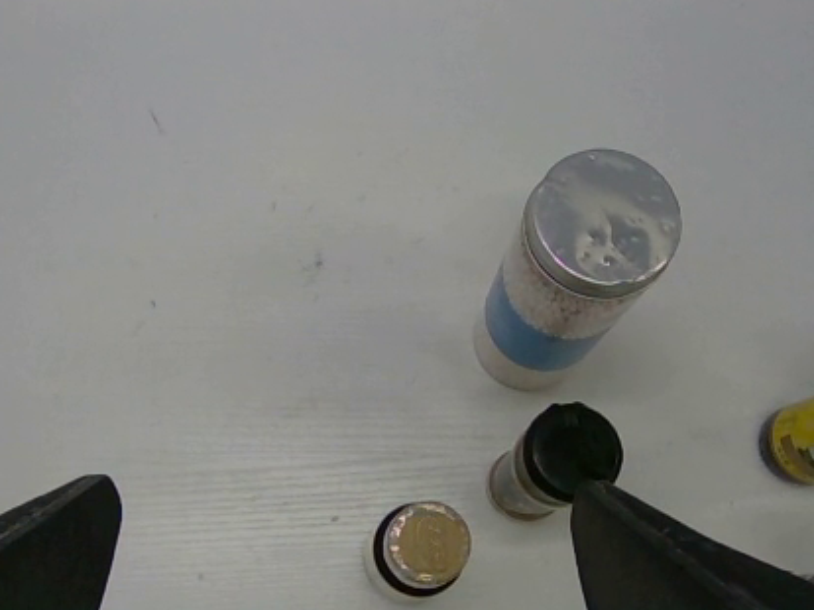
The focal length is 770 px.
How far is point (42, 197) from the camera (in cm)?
44.3
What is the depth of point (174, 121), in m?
0.46
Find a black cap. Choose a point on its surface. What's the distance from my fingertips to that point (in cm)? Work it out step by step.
Where the fingertips would meet: pixel (344, 496), depth ≈ 14.9 cm
Black cap: pixel (571, 445), depth ≈ 31.0 cm
Forward = object depth - fingertip depth = 31.0 - 14.9 = 16.1 cm
Right of the fingertips ≈ 8.5 cm
Down from the fingertips ≈ -0.2 cm
Straight-line distance = √(forward² + right² + down²) = √(16.1² + 8.5² + (-0.2)²) = 18.2 cm
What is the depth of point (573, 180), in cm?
28.7
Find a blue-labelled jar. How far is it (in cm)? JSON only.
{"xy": [602, 227], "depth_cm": 28.3}
